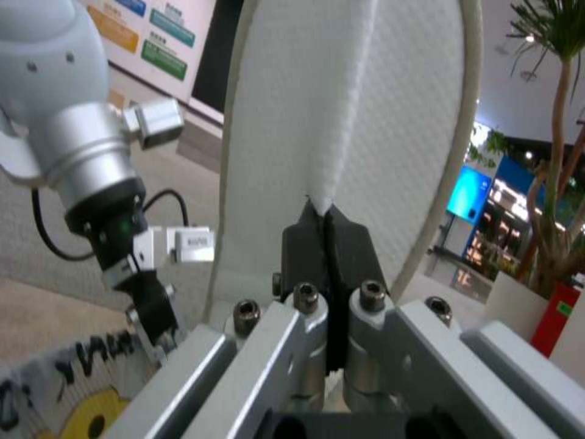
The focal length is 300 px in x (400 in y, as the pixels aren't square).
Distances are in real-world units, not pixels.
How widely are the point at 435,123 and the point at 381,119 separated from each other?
0.030 meters

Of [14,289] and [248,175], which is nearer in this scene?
[248,175]

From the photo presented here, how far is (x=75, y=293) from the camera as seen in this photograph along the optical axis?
806 mm

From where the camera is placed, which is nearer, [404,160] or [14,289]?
[404,160]

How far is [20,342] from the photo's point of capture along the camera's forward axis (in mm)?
619

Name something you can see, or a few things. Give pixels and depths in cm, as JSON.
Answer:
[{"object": "slipper", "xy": [347, 122], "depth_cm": 12.9}]

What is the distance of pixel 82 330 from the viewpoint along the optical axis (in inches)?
27.79

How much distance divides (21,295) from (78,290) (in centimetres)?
12.2

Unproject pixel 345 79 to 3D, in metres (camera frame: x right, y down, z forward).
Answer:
(0.023, -0.045, 0.126)

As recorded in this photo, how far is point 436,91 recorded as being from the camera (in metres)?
0.144

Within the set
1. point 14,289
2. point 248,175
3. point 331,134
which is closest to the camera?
point 331,134

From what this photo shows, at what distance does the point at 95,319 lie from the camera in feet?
2.482

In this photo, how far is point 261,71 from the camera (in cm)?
15.5

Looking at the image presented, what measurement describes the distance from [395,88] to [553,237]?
199.4 cm

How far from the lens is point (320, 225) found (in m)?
0.124

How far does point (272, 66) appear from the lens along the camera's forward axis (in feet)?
0.500

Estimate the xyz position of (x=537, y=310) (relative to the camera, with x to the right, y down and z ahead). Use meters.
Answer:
(1.294, 0.359, 1.511)

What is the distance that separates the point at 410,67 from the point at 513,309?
1.916 meters
